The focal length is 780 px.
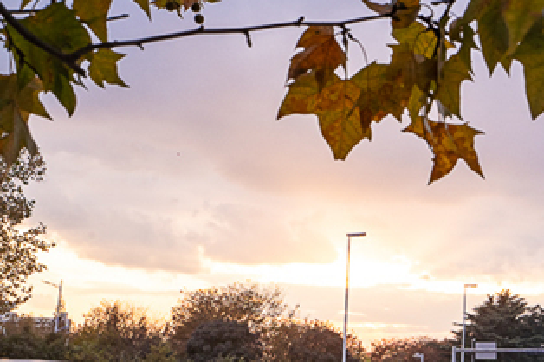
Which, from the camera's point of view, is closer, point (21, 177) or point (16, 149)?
point (16, 149)

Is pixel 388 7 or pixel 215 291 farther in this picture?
pixel 215 291

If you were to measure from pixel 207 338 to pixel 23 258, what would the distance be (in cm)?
4005

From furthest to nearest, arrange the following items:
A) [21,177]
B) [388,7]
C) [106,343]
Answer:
[106,343]
[21,177]
[388,7]

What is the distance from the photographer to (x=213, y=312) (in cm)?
7233

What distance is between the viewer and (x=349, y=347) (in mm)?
78405

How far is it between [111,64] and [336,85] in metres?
0.66

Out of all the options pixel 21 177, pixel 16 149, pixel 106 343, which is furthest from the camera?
pixel 106 343

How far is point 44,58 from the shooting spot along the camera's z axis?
6.98 ft

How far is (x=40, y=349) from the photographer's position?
1891 inches

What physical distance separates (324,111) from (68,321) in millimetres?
75494

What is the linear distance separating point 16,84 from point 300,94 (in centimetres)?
83

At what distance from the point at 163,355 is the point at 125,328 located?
14.8 meters

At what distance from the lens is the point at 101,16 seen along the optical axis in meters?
1.89

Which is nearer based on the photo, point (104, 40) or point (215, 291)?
point (104, 40)

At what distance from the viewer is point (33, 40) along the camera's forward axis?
1837 millimetres

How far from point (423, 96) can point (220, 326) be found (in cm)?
6527

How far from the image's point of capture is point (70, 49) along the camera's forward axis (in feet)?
6.54

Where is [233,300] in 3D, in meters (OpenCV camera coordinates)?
(-3.48, 10.97, 71.65)

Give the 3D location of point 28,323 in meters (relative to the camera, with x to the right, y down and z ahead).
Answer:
(-15.48, 9.17, 51.77)

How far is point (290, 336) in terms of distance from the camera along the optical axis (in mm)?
71358

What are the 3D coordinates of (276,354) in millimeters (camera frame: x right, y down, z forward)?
(442, 15821, 70768)

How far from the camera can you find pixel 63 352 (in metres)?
49.0
